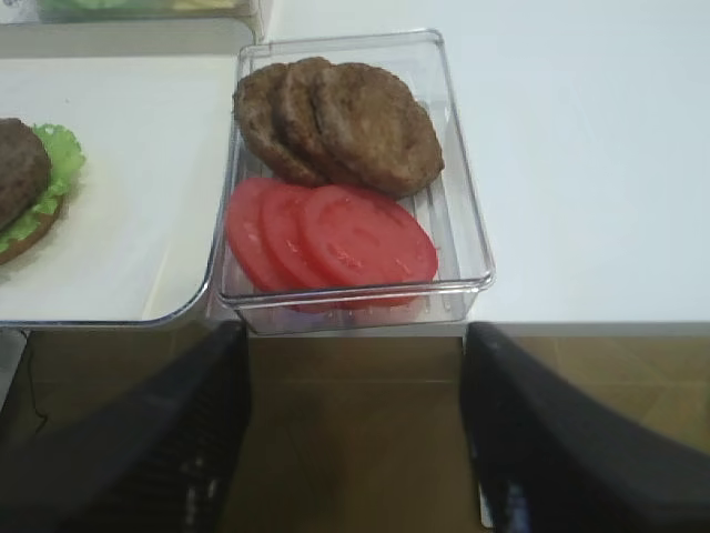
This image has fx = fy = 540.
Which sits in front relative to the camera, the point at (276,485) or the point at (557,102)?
The point at (557,102)
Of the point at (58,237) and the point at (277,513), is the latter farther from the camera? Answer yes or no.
Yes
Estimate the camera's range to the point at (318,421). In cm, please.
111.8 centimetres
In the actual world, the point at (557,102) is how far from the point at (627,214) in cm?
10.2 centimetres
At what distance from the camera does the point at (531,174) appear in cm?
35.3 centimetres
